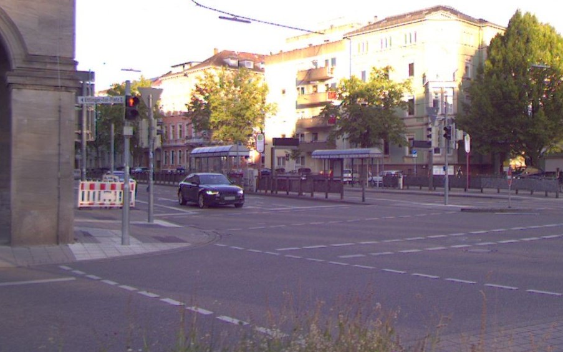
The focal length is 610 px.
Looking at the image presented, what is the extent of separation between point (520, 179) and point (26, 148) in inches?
1141

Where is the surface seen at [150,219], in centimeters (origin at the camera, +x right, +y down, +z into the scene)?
(-400, 127, 1938)

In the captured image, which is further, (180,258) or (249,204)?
(249,204)

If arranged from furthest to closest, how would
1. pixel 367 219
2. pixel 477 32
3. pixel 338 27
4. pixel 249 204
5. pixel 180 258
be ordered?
1. pixel 338 27
2. pixel 477 32
3. pixel 249 204
4. pixel 367 219
5. pixel 180 258

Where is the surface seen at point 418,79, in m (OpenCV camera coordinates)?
(13.96, -9.40, 61.43)

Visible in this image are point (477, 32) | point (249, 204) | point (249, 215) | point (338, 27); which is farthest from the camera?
point (338, 27)

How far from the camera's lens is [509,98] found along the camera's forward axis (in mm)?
51460

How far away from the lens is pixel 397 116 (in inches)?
2278

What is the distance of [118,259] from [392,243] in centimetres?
557

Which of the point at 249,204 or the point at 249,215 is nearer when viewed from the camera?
the point at 249,215

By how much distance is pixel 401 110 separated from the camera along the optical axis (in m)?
63.1

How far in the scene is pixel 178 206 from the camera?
82.0 feet

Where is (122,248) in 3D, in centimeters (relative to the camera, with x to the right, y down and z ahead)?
(-321, 140, 1284)

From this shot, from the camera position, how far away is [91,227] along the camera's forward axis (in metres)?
15.6

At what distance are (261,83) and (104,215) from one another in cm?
6065

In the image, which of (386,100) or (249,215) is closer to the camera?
(249,215)

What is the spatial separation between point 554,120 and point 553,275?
48985 millimetres

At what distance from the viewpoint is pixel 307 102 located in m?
74.2

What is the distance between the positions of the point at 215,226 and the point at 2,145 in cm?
580

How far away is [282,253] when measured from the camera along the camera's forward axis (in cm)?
1188

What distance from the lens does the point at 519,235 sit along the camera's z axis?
1371 cm

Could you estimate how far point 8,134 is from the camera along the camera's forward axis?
42.3ft

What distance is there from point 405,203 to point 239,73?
185 feet
